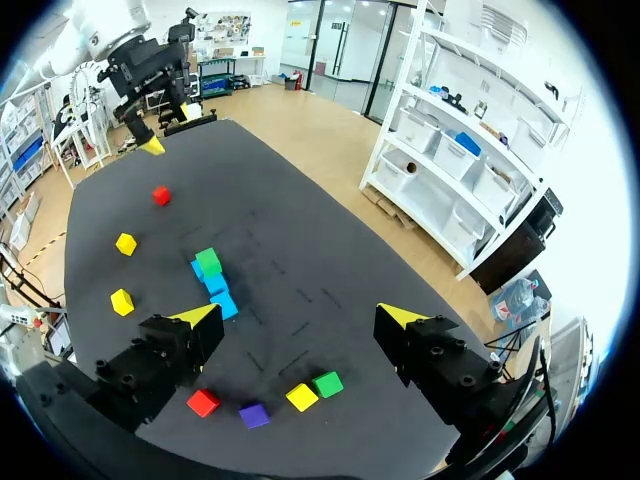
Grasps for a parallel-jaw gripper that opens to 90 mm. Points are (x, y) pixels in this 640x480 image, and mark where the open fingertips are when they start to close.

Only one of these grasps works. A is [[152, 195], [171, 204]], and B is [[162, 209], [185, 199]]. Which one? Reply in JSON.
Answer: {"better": "A", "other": "misses"}

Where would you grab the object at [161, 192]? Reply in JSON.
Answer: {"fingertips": [[152, 204], [173, 193]]}

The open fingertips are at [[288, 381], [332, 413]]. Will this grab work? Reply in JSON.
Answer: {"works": false, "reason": "slips"}

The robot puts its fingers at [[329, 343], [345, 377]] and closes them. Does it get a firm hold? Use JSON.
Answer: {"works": false, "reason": "misses"}

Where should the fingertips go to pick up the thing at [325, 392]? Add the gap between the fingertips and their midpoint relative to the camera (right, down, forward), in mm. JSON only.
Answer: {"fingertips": [[307, 391], [340, 375]], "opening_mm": 53, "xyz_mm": [25, 214, 244]}

